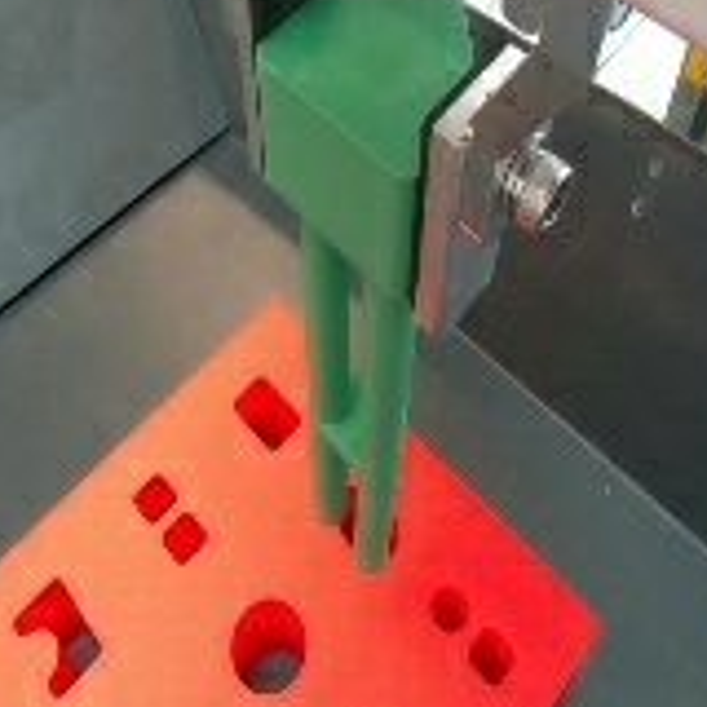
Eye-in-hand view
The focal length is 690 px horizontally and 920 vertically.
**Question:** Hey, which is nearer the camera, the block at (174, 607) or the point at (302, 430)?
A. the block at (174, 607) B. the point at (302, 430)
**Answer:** A.

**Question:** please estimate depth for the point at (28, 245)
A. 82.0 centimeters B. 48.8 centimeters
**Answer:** B.

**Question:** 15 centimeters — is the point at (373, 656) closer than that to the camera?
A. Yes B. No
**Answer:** B.

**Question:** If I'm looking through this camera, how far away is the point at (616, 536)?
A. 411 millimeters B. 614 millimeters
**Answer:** A.

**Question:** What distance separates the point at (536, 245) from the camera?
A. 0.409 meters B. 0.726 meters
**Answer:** A.

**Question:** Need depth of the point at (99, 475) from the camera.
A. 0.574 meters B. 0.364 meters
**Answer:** B.

